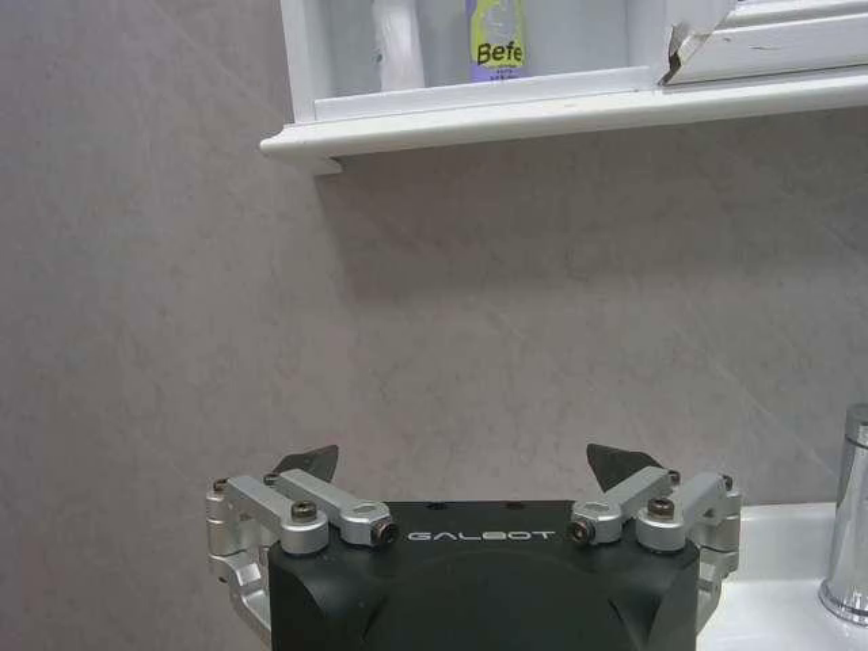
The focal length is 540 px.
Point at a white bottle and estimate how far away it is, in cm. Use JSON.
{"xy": [395, 40], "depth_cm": 43.0}
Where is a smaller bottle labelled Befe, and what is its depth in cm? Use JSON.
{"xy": [499, 40], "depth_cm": 41.9}
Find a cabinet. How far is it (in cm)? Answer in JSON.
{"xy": [570, 115], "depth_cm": 38.1}
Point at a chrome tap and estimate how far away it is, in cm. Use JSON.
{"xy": [849, 543], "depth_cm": 46.8}
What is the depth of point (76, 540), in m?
0.608
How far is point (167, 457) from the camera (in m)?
0.583
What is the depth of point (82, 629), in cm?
63.0
